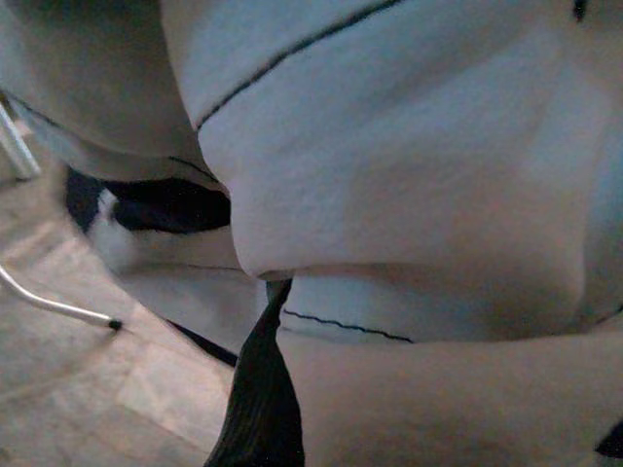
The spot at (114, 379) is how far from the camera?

793 mm

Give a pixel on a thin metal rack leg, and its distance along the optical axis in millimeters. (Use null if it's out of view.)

(54, 306), 864 mm

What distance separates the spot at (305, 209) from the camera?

54 mm

